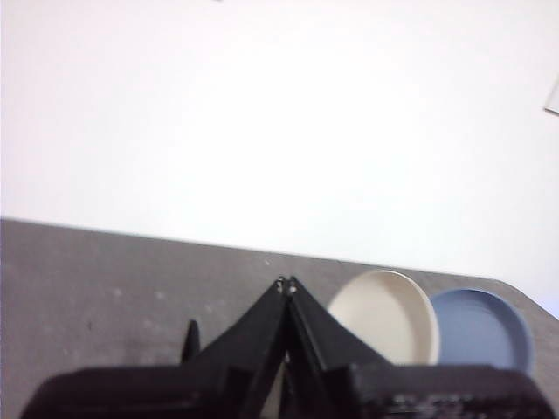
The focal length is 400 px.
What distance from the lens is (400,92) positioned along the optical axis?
2.706 ft

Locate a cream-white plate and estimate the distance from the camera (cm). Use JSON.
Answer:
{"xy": [384, 317], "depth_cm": 53.4}

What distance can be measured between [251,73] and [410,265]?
25.39 inches

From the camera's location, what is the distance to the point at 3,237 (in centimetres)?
66.4

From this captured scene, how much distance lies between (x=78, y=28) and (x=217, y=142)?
0.940ft

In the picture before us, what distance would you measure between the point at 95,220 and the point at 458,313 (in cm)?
66.1

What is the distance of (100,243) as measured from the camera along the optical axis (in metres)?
0.73

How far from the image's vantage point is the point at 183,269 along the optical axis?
732 mm

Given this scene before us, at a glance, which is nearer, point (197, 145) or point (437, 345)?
point (437, 345)

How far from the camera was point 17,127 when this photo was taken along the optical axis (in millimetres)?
663

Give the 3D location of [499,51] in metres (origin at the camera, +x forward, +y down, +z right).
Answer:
(0.847, -0.338, 0.453)

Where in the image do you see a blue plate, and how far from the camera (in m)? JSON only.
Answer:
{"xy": [480, 330], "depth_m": 0.576}

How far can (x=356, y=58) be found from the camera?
30.37 inches

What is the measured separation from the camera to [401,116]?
2.785 ft

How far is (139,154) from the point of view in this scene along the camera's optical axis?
733 mm

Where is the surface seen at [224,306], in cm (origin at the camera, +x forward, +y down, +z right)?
(66.6, 16.3, -10.2)

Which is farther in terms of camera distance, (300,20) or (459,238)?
(459,238)

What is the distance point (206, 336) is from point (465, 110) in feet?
2.38

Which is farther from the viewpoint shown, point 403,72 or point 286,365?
point 403,72
